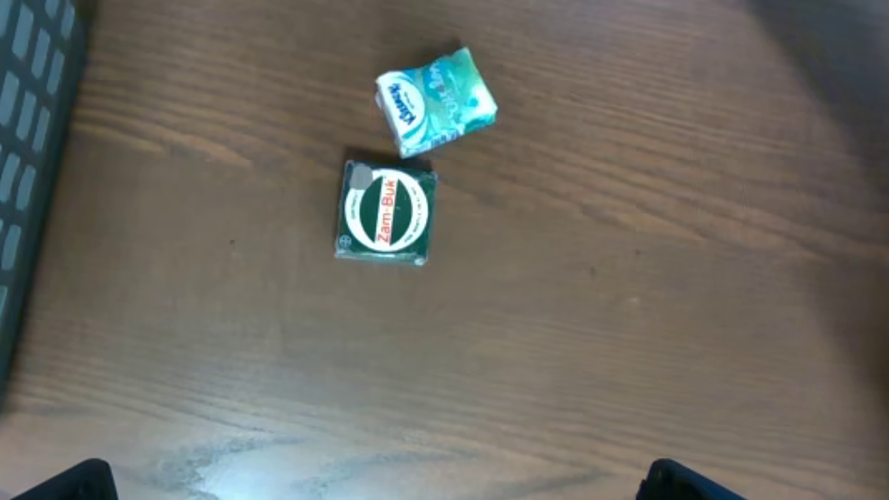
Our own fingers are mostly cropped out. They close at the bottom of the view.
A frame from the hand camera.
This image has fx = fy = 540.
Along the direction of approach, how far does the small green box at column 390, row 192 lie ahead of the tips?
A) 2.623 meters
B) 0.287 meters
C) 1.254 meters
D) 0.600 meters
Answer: B
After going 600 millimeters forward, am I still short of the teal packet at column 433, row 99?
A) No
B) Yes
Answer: A
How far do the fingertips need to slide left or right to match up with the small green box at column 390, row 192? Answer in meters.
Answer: right by 0.011 meters
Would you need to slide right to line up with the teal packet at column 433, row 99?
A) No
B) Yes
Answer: B
